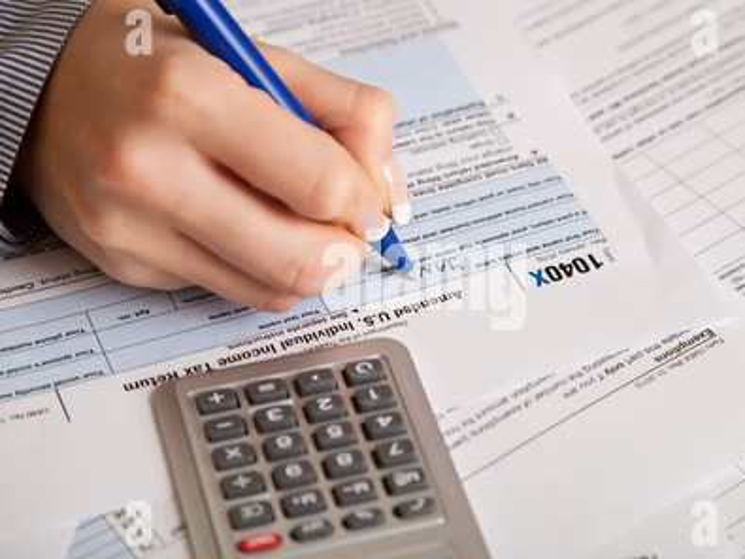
Operator: farther from camera: the point at (417, 237) than the point at (215, 186)? (yes/no)
Robot: Yes.
Operator: Has the calculator got more than 100mm of space between it and the camera? (yes/no)
Robot: Yes.
Operator: Find the distance between the point at (540, 423) and the camera.
Robot: 337mm.
Operator: Quick one: depth of the point at (361, 406)?
Robot: 330mm.
Operator: Could you work out the distance between the point at (540, 423) and the calculator @ (315, 463)?
Robot: 57mm.
